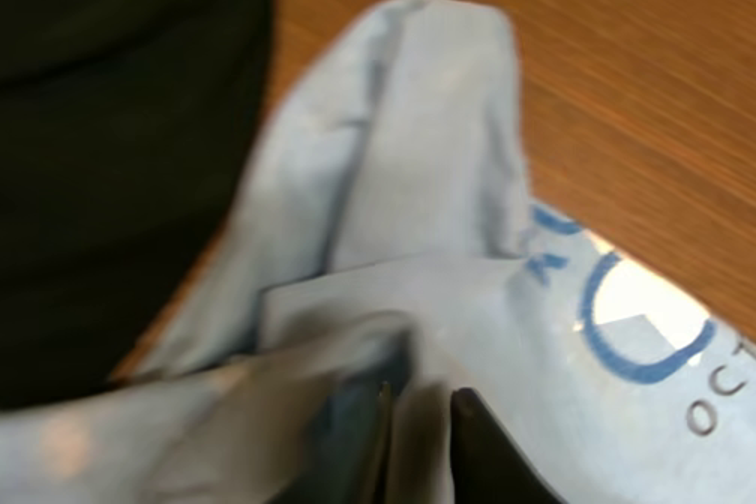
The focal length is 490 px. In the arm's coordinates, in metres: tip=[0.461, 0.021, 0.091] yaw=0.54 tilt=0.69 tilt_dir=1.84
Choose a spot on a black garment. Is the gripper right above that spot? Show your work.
Black garment: at (104, 54)
Where the gripper would land: (374, 376)
Error right in the picture ~ -0.103 m
Error up in the picture ~ 0.116 m
Picture right, in the arm's axes = (cos(yaw), sin(yaw)) = (cos(0.54), sin(0.54)) = (0.858, 0.514)
Picture up, in the arm's axes = (-sin(yaw), cos(yaw)) = (-0.514, 0.858)
Move = error right * picture right + error up * picture up = -0.103 * (0.858, 0.514) + 0.116 * (-0.514, 0.858) = (-0.148, 0.047) m
New position = tip + move = (0.461, 0.021) + (-0.148, 0.047) = (0.313, 0.068) m
Distance to move = sqrt((-0.148)**2 + 0.047**2) = 0.155 m
Lined up (within 0.02 m)? 0.155 >= 0.02, so no
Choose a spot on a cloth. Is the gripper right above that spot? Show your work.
Cloth: at (654, 413)
Where the gripper would land: (374, 376)
Error right in the picture ~ 0.119 m
Error up in the picture ~ -0.018 m
Picture right, in the arm's axes = (cos(yaw), sin(yaw)) = (cos(0.54), sin(0.54)) = (0.858, 0.514)
Picture up, in the arm's axes = (-sin(yaw), cos(yaw)) = (-0.514, 0.858)
Move = error right * picture right + error up * picture up = 0.119 * (0.858, 0.514) + (-0.018) * (-0.514, 0.858) = (0.111, 0.046) m
New position = tip + move = (0.461, 0.021) + (0.111, 0.046) = (0.572, 0.067) m
Distance to move = sqrt(0.111**2 + 0.046**2) = 0.120 m
Lined up (within 0.02 m)? 0.120 >= 0.02, so no
